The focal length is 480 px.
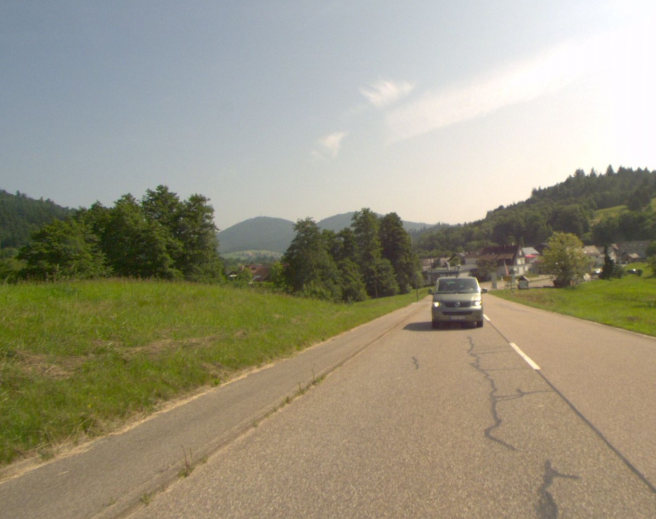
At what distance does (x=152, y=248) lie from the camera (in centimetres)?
6974

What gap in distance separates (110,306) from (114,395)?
451cm

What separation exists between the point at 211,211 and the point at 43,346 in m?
69.7

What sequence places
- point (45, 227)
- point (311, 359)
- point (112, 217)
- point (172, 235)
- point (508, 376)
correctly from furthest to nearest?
1. point (172, 235)
2. point (112, 217)
3. point (45, 227)
4. point (311, 359)
5. point (508, 376)

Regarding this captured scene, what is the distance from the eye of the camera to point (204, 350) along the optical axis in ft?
33.7

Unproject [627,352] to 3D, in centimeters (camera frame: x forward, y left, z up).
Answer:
(936, -672, -208)

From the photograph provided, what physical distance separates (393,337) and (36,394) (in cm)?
1070

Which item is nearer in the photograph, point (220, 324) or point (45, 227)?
point (220, 324)

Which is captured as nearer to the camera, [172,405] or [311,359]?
[172,405]

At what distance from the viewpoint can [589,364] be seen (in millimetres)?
8376

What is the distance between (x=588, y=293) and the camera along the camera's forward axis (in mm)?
69069

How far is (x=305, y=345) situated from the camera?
12899 millimetres

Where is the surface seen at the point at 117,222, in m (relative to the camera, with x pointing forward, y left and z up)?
(69.13, 24.24, 4.17)

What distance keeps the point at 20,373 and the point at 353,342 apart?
8.51m

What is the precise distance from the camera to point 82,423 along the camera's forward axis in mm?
5825

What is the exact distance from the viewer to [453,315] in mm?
16200

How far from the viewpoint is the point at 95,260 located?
6520 cm

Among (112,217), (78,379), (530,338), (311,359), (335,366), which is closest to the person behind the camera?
(78,379)

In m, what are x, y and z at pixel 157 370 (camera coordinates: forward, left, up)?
(8.28, 2.43, -1.74)

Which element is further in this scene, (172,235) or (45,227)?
(172,235)

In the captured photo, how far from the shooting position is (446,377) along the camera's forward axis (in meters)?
8.36

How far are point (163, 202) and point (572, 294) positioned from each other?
62.0 metres

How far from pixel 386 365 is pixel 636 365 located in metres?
5.12
